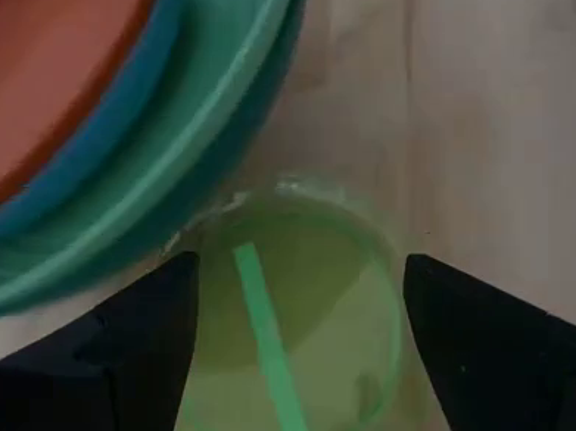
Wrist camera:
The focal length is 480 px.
Q: With a tolerance of 0.03 metres, is the gripper pointed at the lime plate located at (289, 325)? Answer in JSON.
A: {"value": false}
Q: In the direction the gripper is pointing, how far off is the lime plate located at (289, 325)? Report lengths in metres. Answer in JSON.
A: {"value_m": 0.100}
